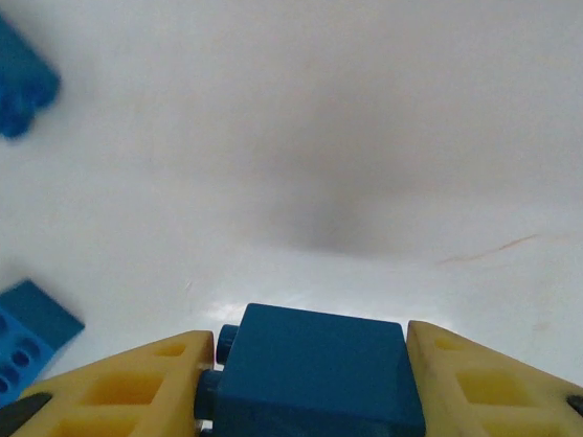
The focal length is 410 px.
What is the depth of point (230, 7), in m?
0.138
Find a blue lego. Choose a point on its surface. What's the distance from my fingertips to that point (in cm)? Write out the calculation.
Where the fingertips would meet: pixel (306, 350), depth ~ 9.4 cm
Blue lego: pixel (314, 375), depth ~ 7.6 cm
Forward = object depth - fingertip depth = 7.6 - 9.4 = -1.8 cm
Right of the fingertips ~ 0.1 cm
Down from the fingertips ~ -0.2 cm
Total distance = sqrt(forward**2 + right**2 + down**2) = sqrt((-1.8)**2 + 0.1**2 + (-0.2)**2) = 1.8 cm
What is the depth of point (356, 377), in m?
0.076
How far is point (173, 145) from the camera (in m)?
0.150
